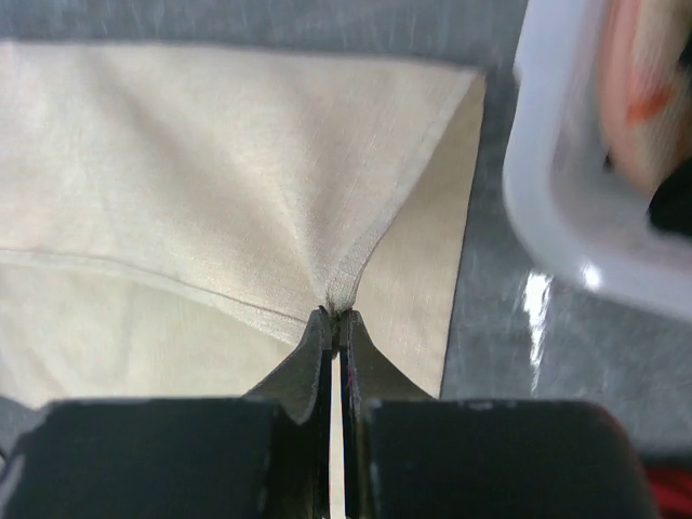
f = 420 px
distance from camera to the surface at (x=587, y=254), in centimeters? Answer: approximately 13.3 cm
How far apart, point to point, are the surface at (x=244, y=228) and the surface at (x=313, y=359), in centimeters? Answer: approximately 17.3 cm
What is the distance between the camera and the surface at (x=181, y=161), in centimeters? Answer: approximately 27.6 cm
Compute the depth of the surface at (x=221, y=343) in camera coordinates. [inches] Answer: approximately 12.1 in
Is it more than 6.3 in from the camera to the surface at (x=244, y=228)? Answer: yes
